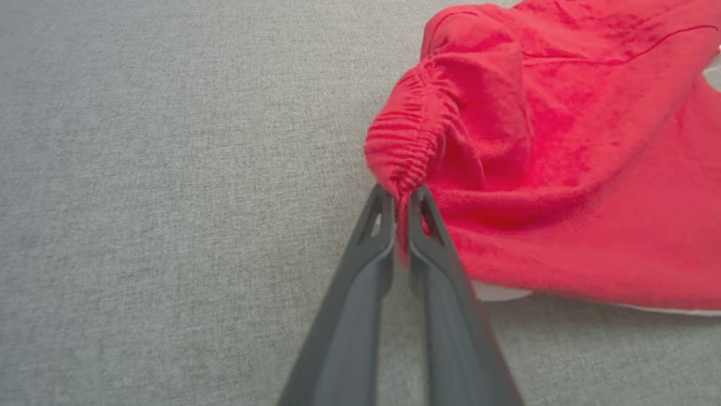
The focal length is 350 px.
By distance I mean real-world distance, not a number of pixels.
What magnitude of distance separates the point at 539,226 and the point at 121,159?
0.677ft

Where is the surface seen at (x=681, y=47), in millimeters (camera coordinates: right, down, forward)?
(175, -84, 164)

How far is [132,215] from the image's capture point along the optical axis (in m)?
0.166

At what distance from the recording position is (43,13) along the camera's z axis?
0.279 m

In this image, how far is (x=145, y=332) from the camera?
14.2 centimetres

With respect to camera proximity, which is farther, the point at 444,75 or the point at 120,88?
the point at 120,88

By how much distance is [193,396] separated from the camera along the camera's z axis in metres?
0.134

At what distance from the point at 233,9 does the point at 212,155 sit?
15.9cm

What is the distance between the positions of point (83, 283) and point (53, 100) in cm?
13.1

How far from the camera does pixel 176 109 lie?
20.4 centimetres

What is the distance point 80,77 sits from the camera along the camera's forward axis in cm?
22.2

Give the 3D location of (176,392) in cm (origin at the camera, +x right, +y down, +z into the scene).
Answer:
(-6.6, 6.9, 13.4)

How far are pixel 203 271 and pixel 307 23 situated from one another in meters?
0.201

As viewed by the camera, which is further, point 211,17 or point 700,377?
point 211,17

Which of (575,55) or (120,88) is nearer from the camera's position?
(575,55)

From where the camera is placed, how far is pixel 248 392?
0.442 ft

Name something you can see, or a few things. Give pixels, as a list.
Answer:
- gathered elastic waistband (400, 144)

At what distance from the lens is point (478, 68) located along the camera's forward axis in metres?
0.124
